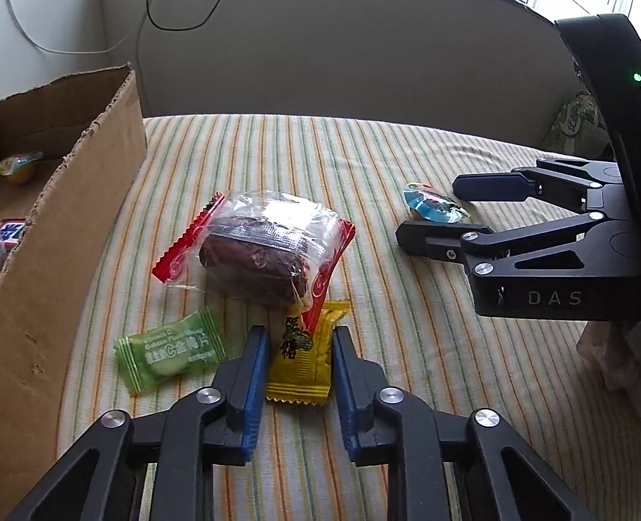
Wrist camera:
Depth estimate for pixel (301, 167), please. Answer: About 19.5 centimetres.
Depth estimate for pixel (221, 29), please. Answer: About 43.9 centimetres.
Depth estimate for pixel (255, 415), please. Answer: About 8.0 centimetres.
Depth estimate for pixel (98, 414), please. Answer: About 9.1 centimetres.
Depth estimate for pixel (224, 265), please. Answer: About 12.2 centimetres.
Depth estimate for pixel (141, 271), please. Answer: About 13.4 centimetres.
